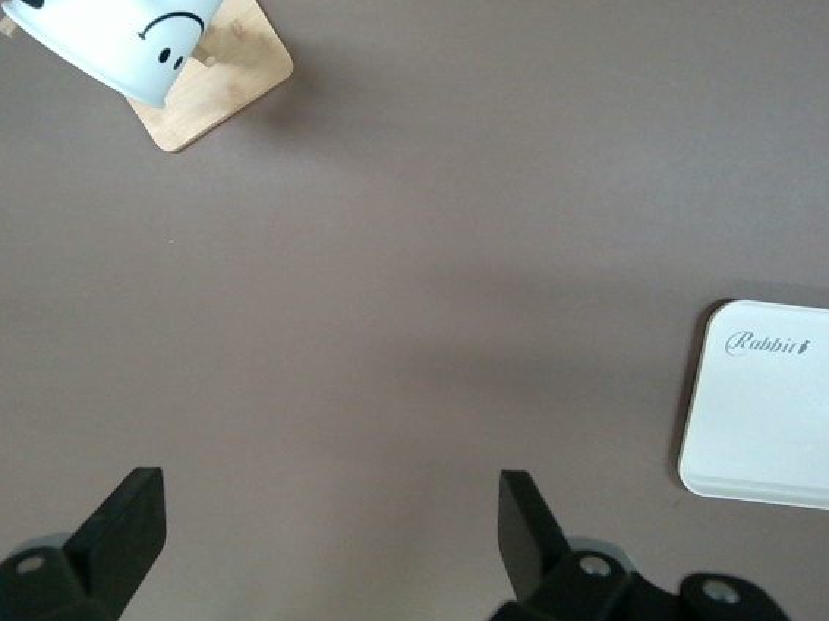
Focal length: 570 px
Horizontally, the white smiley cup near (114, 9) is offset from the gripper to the left.
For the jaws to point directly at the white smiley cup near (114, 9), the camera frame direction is up.
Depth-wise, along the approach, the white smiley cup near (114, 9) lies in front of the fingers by 14 cm.
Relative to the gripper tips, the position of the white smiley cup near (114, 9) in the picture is higher.
